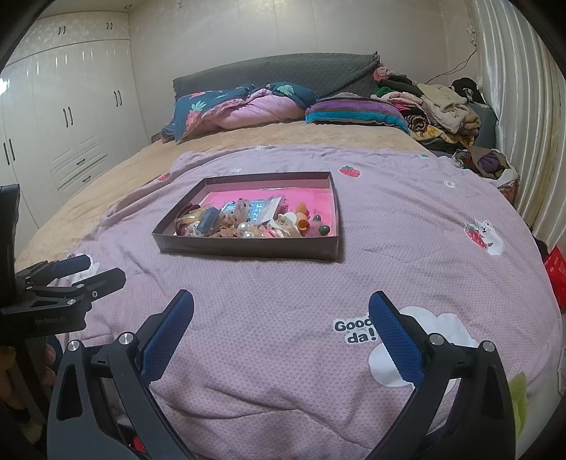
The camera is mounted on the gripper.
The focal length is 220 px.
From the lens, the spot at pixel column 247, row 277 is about 28 centimeters away.
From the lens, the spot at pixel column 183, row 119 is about 122 centimeters away.
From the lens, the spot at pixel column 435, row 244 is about 28 centimeters away.
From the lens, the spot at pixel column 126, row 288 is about 27 centimeters away.
